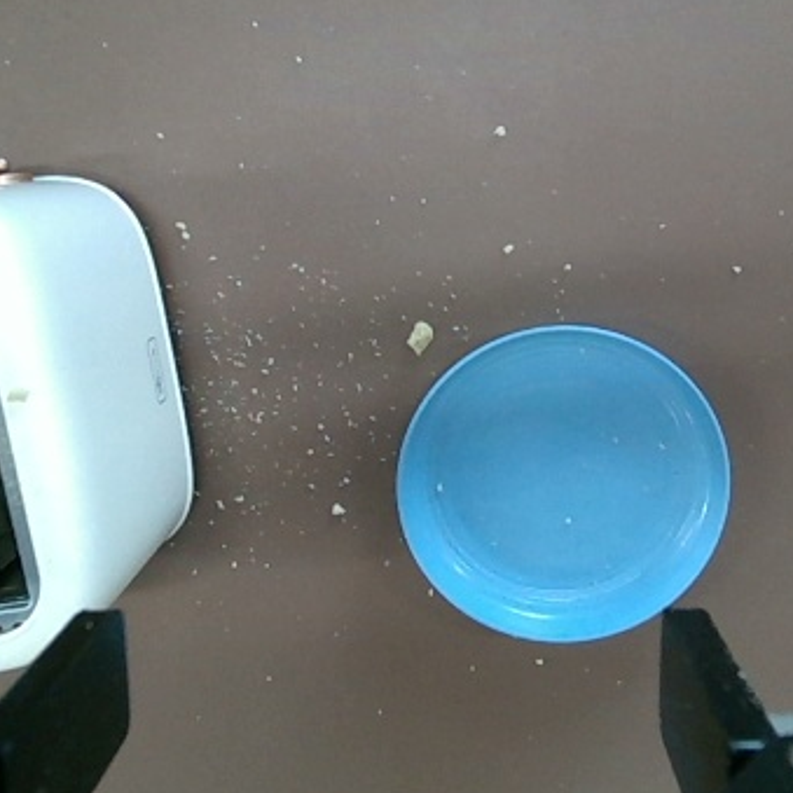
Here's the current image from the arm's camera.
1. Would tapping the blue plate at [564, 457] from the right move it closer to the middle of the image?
yes
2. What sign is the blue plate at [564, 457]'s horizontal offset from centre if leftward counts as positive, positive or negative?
negative
